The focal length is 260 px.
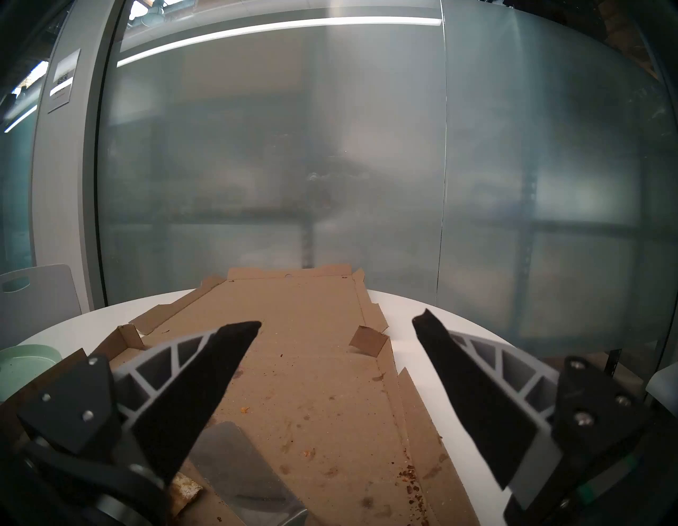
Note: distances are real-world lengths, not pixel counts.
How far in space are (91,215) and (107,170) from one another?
19.6 cm

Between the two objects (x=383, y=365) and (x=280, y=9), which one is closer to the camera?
(x=383, y=365)

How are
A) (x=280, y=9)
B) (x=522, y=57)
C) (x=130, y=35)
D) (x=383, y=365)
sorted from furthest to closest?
(x=130, y=35) → (x=280, y=9) → (x=522, y=57) → (x=383, y=365)

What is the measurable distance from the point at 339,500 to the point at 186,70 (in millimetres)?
1210

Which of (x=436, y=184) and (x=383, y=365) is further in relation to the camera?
(x=436, y=184)

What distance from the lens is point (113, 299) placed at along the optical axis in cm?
100.6

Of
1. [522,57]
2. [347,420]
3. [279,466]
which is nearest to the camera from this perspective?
[279,466]

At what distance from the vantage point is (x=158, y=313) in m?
0.49

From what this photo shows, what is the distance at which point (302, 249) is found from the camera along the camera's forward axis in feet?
2.89

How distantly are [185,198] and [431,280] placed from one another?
916mm

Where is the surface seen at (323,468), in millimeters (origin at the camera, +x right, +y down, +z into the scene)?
(-11, 184, 202)

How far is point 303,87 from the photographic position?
30.90 inches

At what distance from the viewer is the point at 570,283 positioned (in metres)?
0.79

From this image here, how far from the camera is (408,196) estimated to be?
2.649 ft

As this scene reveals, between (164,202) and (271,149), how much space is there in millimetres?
465

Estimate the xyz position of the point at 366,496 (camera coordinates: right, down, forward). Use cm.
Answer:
(2.5, 18.9, 17.5)

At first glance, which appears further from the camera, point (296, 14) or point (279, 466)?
point (296, 14)

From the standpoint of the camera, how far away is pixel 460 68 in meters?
0.71

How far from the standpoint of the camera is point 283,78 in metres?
0.79

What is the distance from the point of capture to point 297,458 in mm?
212

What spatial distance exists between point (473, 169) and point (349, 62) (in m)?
0.52

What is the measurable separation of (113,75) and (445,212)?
4.679 feet

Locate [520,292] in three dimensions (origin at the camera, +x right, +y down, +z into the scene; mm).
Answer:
(632, 119, 817)
